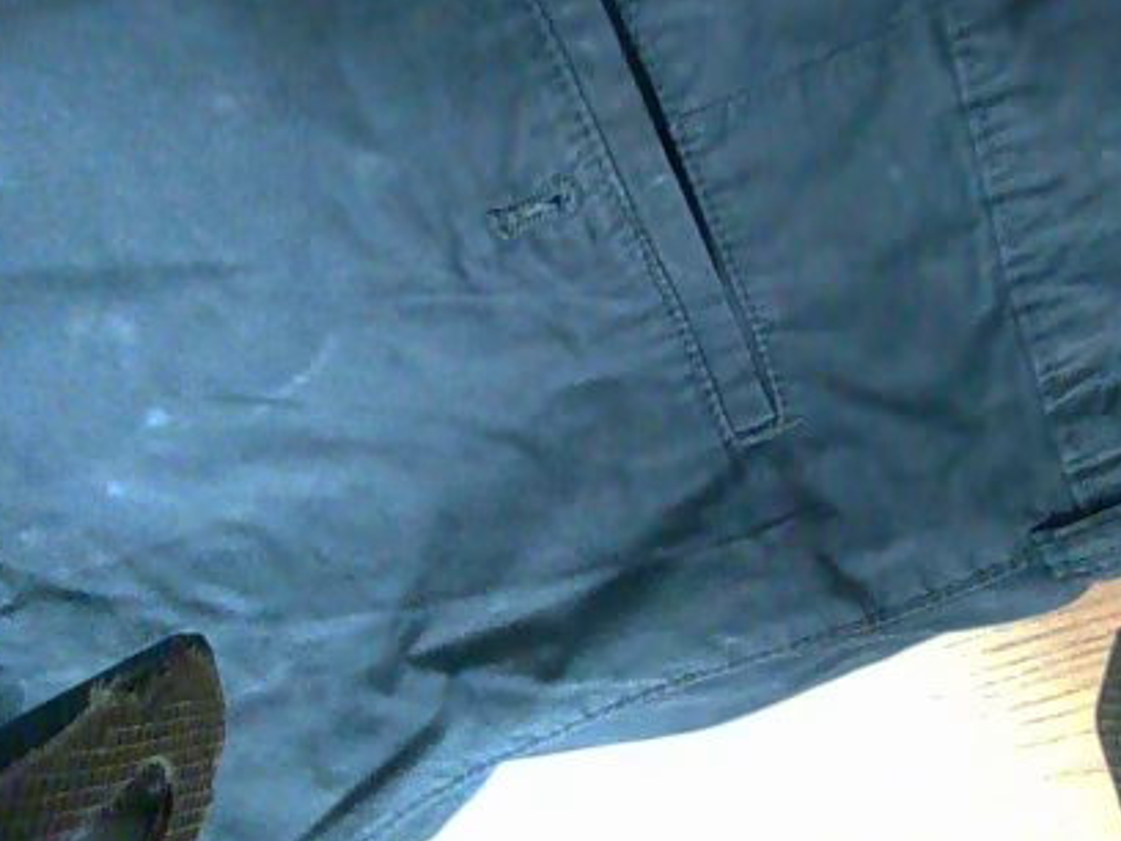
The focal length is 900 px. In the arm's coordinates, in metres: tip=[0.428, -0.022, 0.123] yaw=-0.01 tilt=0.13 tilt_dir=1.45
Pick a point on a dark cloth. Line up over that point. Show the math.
Dark cloth: at (506, 298)
Spot straight below the gripper: (648, 361)
Offset right in the image ≈ -0.035 m
Offset up in the image ≈ 0.016 m
Image right, in the arm's axes = (cos(yaw), sin(yaw)) = (cos(-0.01), sin(-0.01)) = (1.000, -0.010)
Image up, in the arm's axes = (-sin(yaw), cos(yaw)) = (0.010, 1.000)
Move = offset right × image right + offset up × image up = -0.035 × (1.000, -0.010) + 0.016 × (0.010, 1.000) = (-0.035, 0.016) m
Goal = tip + move = (0.428, -0.022) + (-0.035, 0.016) = (0.393, -0.006) m
Length of the move = √((-0.035)² + 0.016²) = 0.038 m
Lined up to begin with (within 0.02 m)? 0.038 ≥ 0.02, so no
